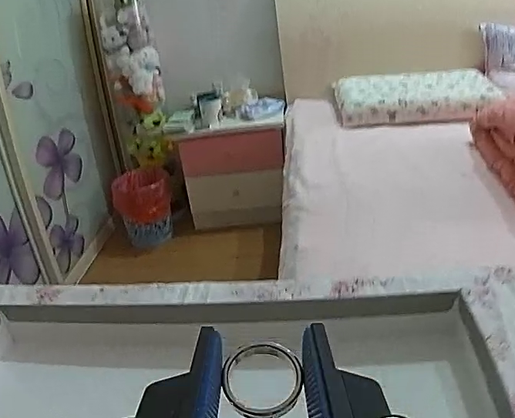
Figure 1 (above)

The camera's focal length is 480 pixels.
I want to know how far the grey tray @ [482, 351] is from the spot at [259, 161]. 5.7 feet
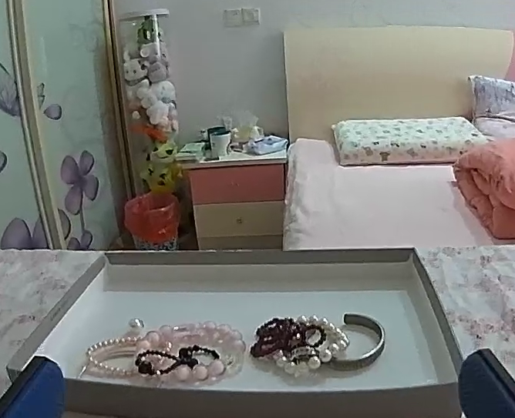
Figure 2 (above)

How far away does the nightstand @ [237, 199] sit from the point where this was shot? 7.1 feet
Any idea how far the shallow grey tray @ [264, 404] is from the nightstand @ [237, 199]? 6.2 feet
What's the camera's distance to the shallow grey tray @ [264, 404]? 0.9 feet
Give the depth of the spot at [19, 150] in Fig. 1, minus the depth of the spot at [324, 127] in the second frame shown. -2.6 feet
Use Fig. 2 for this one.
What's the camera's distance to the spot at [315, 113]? 7.5 feet
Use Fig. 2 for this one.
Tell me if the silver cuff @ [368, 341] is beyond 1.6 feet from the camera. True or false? false
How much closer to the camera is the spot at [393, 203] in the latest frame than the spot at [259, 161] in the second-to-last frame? 1.5 feet
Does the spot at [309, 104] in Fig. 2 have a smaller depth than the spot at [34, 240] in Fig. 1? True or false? false
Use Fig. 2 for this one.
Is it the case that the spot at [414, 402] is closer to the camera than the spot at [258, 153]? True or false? true
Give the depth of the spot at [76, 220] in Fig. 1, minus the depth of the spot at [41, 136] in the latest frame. 0.8 feet
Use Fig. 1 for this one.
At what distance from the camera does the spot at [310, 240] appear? 3.4 feet
